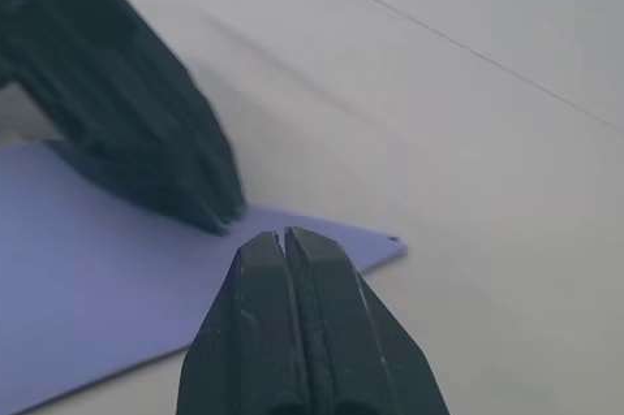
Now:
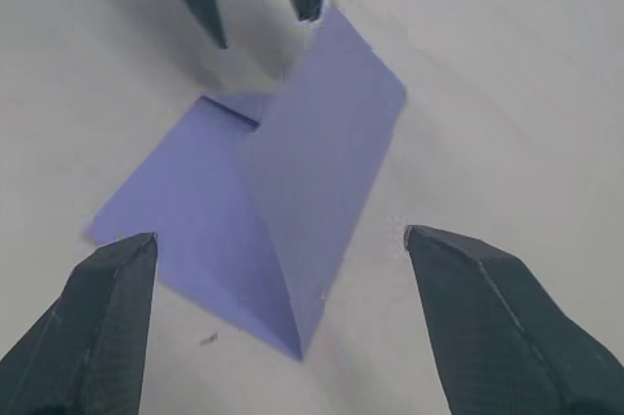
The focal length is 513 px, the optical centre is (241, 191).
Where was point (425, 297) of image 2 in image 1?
on the gripper
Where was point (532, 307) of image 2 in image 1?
on the gripper
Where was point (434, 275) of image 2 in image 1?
on the gripper
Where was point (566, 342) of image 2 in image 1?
on the gripper
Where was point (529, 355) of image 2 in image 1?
on the gripper
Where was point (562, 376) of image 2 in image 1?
on the gripper
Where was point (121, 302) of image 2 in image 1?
on the gripper
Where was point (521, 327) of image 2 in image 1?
on the gripper
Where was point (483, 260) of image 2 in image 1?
on the gripper
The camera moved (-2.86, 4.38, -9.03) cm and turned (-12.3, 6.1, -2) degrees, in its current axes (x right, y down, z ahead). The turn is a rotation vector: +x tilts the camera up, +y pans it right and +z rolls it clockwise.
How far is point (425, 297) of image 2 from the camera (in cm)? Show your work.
Same point in image 1: it moves with the camera, so can't triangulate
Depth ≈ 9.6 cm
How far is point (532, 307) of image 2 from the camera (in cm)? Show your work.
Same point in image 1: it moves with the camera, so can't triangulate
Depth ≈ 6.7 cm
